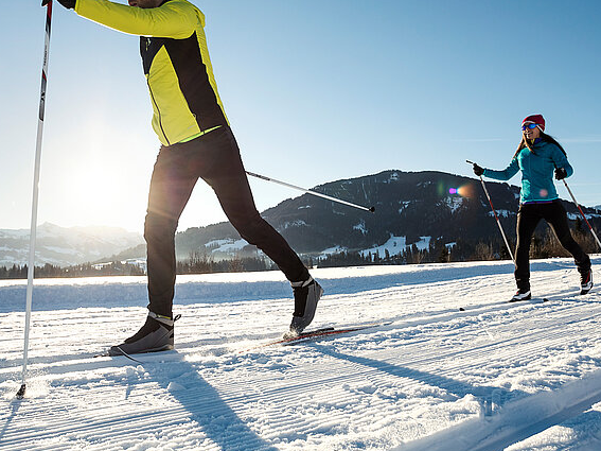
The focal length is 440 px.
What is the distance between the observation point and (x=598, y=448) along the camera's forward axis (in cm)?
118

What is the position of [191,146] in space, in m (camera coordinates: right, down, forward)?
(-0.65, -0.47, 2.52)

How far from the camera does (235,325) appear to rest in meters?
3.38

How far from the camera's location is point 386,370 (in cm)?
194

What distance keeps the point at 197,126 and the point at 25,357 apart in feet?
4.68

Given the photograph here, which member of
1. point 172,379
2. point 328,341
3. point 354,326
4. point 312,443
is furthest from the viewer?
point 354,326

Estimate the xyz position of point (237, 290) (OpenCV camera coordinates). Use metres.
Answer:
(-0.95, 0.94, 6.56)

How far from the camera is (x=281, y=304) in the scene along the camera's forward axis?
490 cm

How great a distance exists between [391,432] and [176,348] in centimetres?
162

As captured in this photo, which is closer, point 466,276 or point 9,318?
point 9,318

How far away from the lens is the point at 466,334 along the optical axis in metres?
2.70

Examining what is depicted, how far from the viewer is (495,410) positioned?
1.40 m

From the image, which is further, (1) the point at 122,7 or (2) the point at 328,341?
(2) the point at 328,341

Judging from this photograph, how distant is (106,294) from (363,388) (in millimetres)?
4930

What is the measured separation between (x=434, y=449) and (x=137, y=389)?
107 centimetres

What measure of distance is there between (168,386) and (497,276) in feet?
25.0

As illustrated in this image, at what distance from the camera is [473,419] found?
4.36 feet

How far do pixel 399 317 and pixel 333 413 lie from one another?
215 centimetres

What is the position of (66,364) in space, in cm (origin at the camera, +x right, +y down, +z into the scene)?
(-112, 65, 207)

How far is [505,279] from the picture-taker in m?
7.48

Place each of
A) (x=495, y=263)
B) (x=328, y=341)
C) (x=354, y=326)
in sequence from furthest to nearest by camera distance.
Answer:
(x=495, y=263)
(x=354, y=326)
(x=328, y=341)

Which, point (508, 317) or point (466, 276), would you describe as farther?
point (466, 276)

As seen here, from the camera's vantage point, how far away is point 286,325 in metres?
3.38
